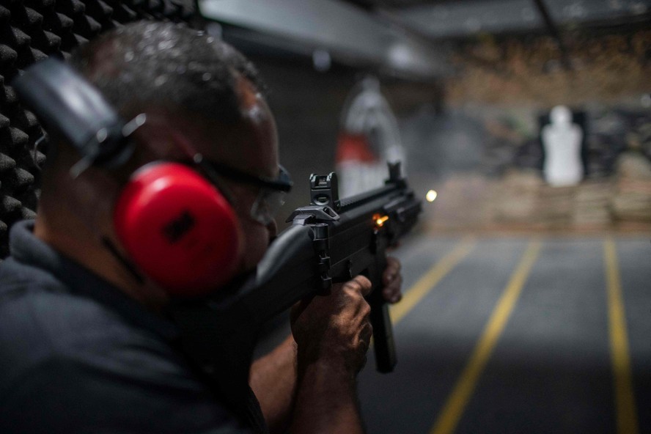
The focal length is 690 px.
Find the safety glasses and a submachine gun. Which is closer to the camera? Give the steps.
Safety glasses: at (265, 185), depth ≈ 67.8 cm
Submachine gun: at (306, 273), depth ≈ 81.6 cm
Depths: 67.8 < 81.6
Closer: safety glasses
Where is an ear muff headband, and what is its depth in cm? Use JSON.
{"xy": [153, 193], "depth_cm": 58.8}
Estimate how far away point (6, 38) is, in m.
0.935
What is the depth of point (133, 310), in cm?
62.9
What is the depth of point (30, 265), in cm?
64.0
